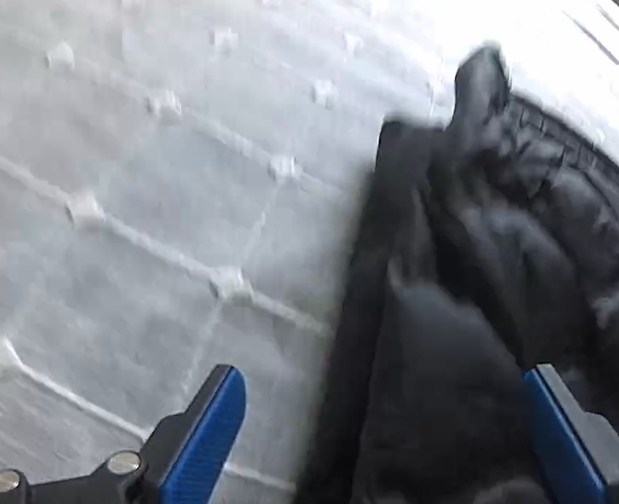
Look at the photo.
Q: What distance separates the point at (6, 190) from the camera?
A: It's about 139 mm away.
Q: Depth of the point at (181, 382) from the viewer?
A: 139 mm from the camera.
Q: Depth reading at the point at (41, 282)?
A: Maybe 133 mm.
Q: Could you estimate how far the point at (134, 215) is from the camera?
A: 159 mm.
